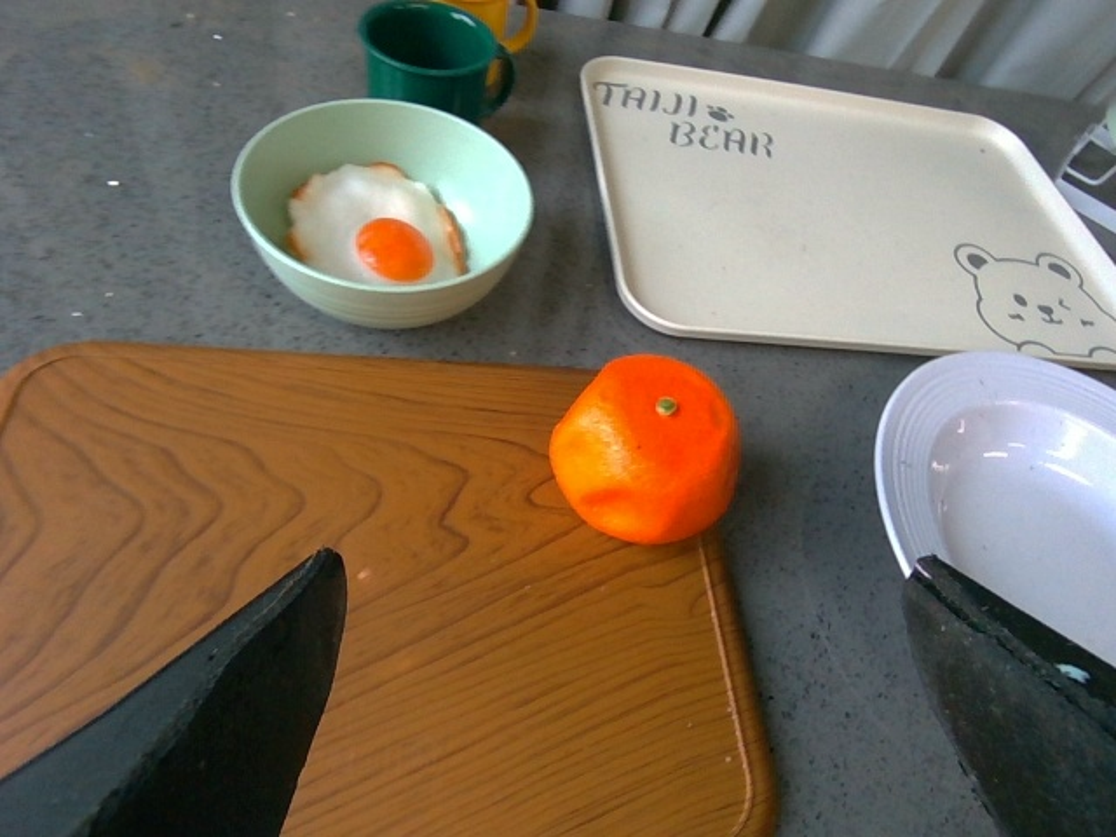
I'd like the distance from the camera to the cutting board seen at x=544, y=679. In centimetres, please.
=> 25 centimetres
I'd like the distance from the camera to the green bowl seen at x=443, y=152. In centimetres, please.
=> 36 centimetres
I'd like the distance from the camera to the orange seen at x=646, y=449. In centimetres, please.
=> 24 centimetres
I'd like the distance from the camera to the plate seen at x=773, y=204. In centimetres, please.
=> 45 centimetres
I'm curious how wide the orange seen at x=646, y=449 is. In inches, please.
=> 3 inches
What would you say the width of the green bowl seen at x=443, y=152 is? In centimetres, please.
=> 12 centimetres
